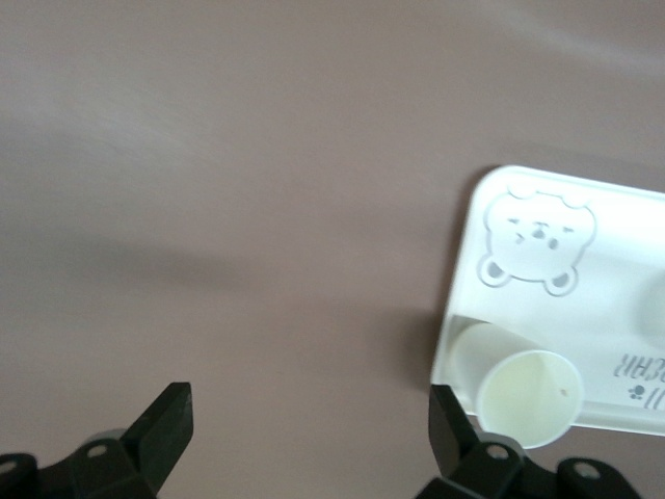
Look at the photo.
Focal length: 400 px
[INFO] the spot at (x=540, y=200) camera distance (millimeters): 339
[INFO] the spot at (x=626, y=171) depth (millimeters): 344
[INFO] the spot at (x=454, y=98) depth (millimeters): 321
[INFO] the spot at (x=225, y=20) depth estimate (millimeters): 298
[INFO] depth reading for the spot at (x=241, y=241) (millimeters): 329
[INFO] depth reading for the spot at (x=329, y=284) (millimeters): 341
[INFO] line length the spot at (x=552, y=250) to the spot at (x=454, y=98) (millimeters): 156
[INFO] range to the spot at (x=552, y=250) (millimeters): 349
